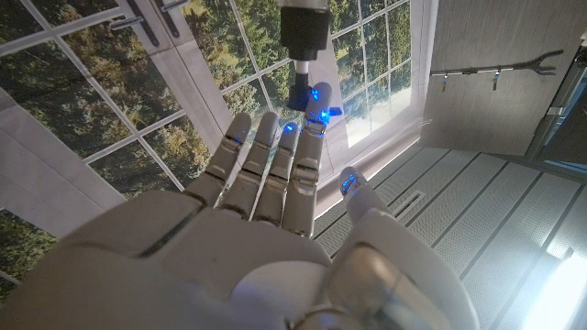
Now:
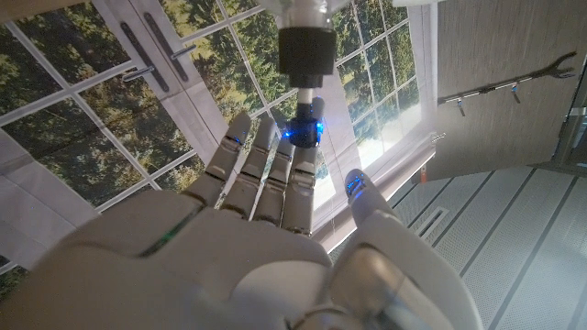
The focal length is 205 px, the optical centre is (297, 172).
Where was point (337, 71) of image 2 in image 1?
[332, 44]
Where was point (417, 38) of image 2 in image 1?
[417, 19]
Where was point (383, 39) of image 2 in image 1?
[382, 16]
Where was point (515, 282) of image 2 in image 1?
[471, 260]
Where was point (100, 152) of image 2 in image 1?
[86, 103]
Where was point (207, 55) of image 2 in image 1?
[200, 11]
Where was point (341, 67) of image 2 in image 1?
[336, 40]
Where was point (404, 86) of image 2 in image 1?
[398, 68]
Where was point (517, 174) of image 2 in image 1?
[492, 166]
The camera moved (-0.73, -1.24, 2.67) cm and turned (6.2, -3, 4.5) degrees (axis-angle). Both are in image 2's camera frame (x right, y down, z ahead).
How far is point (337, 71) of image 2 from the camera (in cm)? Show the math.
Same point in image 1: (332, 44)
Lens distortion: small, but non-square pixels can throw off triangulation
Estimated depth ≈ 64.8 cm
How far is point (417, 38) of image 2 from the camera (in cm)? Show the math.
Same point in image 1: (417, 19)
Lens distortion: small, but non-square pixels can throw off triangulation
Estimated depth ≈ 79.1 cm
